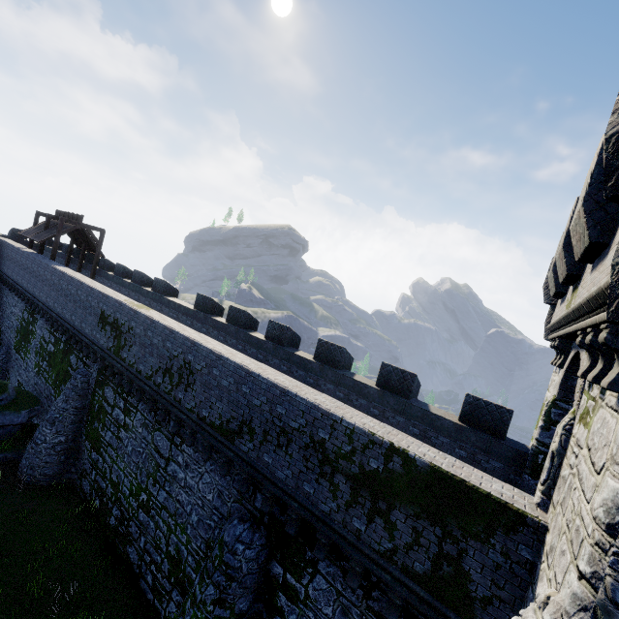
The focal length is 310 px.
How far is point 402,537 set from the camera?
6735mm

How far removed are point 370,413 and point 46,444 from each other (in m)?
16.7

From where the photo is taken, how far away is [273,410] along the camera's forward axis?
9050 mm

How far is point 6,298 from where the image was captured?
27.4m

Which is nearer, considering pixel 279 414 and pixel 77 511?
pixel 279 414

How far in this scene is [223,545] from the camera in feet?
30.3

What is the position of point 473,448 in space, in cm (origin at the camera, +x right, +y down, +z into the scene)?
(508, 434, 961)

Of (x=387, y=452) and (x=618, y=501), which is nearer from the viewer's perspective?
(x=618, y=501)

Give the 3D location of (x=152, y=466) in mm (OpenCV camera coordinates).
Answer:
(-6492, 6516, 12850)

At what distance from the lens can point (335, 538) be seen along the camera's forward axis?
25.2 ft

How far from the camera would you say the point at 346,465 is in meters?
7.63

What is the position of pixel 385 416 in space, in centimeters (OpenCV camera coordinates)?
(275, 388, 1124)

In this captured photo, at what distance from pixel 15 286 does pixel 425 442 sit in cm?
3226

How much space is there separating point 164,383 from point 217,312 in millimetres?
6815

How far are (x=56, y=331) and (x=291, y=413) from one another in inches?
773

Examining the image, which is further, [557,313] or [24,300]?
[24,300]

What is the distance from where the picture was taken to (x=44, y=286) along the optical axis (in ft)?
68.7

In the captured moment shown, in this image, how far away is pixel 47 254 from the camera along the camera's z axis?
109 feet

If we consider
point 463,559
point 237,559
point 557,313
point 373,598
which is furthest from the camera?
point 557,313

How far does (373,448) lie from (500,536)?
8.94ft

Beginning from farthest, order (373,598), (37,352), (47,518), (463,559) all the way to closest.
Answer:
1. (37,352)
2. (47,518)
3. (373,598)
4. (463,559)

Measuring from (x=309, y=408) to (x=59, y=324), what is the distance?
18.8 metres

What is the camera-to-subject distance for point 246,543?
9115mm
